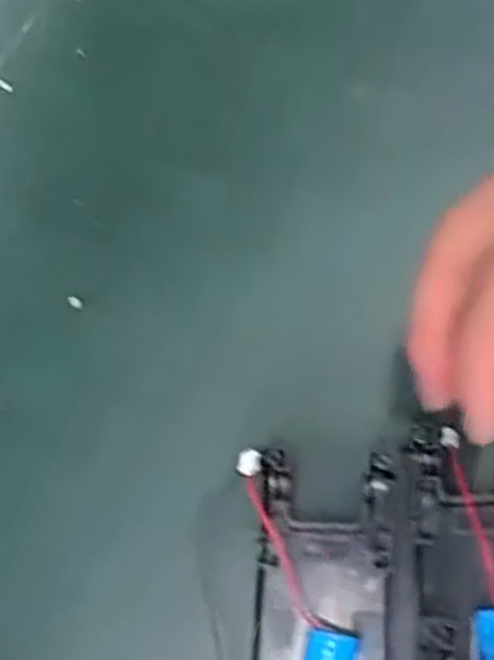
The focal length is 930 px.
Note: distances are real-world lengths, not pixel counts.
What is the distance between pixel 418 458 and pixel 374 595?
0.04 meters

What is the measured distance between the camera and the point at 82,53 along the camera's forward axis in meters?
0.31

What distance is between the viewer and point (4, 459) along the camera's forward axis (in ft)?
0.94

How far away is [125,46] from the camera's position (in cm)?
31.3

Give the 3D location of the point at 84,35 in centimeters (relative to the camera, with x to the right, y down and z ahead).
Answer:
(-5.5, -10.0, 31.5)

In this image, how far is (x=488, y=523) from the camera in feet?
0.84

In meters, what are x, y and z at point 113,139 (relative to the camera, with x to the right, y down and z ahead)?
(-0.043, -0.062, 0.303)

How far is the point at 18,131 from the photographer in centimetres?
30.7

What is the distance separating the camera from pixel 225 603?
262 millimetres

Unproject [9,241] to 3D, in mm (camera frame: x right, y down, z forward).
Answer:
(-74, -29, 299)

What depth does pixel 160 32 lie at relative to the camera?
31.4cm

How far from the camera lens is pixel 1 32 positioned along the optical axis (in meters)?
0.31

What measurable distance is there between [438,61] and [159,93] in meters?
0.09

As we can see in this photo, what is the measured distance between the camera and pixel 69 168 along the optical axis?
0.993 feet
